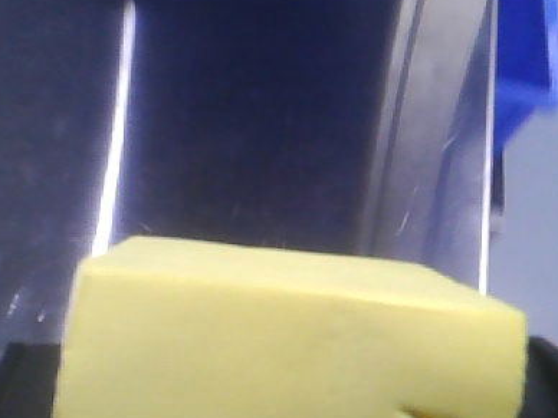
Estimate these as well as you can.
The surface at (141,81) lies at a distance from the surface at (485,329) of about 11 in.
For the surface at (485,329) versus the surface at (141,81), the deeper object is the surface at (141,81).
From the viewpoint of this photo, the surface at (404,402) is 3 in away.
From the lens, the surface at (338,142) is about 13 in away.
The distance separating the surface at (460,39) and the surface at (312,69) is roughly 3 in.
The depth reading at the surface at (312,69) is 14 in.
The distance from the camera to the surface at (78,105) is 13 in.
